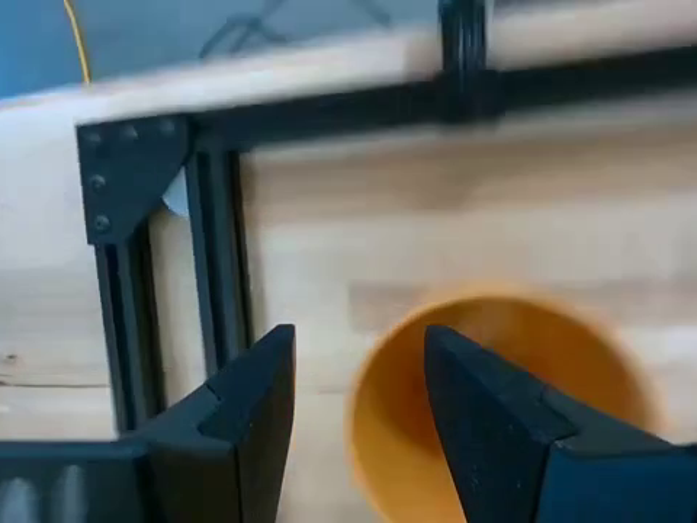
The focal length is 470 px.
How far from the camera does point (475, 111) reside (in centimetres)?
20.1

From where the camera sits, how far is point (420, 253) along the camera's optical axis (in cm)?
22.7

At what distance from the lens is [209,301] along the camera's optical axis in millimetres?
236

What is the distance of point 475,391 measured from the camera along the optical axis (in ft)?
0.260

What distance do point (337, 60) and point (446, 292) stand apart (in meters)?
0.121

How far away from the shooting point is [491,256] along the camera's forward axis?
8.72 inches

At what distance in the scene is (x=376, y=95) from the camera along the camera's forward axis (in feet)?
0.702

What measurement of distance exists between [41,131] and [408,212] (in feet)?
0.699

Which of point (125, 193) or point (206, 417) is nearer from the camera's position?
point (206, 417)

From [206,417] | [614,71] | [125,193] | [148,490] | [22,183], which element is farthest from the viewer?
[22,183]

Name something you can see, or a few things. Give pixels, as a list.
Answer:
- cup (581,366)

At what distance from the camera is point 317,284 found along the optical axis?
237 mm

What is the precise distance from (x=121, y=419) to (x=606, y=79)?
0.285 m

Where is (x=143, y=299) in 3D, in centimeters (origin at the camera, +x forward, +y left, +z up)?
(24.4, 11.0, -2.0)

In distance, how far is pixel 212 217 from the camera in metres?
0.233

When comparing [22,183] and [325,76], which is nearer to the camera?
[325,76]

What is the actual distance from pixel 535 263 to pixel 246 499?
18.8 centimetres

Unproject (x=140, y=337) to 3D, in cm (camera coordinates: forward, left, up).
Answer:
(24.2, 11.0, -4.0)
